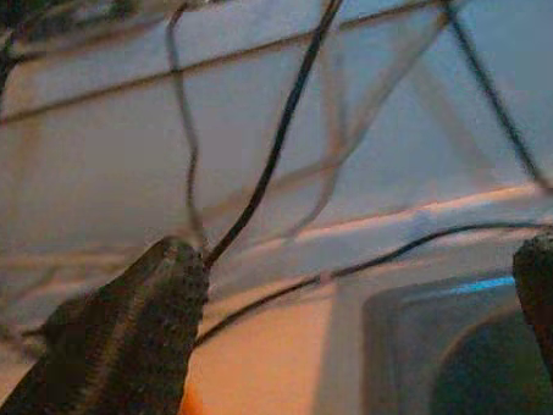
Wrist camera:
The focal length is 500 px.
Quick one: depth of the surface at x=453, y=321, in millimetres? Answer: 327
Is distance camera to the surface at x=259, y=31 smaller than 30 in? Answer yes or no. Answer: Yes.
